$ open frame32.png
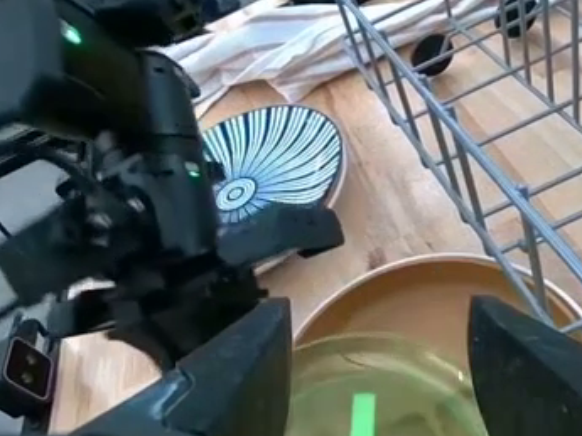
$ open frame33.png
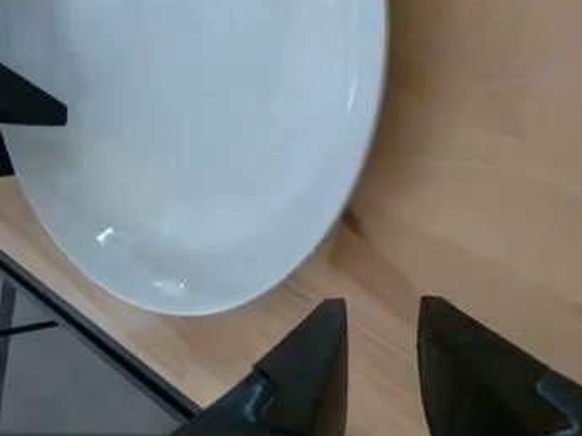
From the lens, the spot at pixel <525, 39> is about 16.6 cm away.
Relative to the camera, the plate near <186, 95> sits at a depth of 24.8 cm.
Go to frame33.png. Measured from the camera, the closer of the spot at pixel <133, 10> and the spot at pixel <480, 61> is the spot at pixel <480, 61>.
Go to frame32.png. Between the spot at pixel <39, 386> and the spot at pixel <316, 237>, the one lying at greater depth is the spot at pixel <39, 386>.
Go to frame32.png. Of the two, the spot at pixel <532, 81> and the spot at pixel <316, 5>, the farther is the spot at pixel <316, 5>.
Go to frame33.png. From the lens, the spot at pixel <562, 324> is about 17.3 cm away.
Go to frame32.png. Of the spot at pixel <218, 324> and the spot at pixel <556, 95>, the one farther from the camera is the spot at pixel <556, 95>.
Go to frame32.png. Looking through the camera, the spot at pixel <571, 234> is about 35.7 cm away.
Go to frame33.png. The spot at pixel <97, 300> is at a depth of 33.0 cm.
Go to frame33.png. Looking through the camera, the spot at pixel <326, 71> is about 19.9 cm away.
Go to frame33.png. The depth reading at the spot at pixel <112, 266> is 28.4 cm.
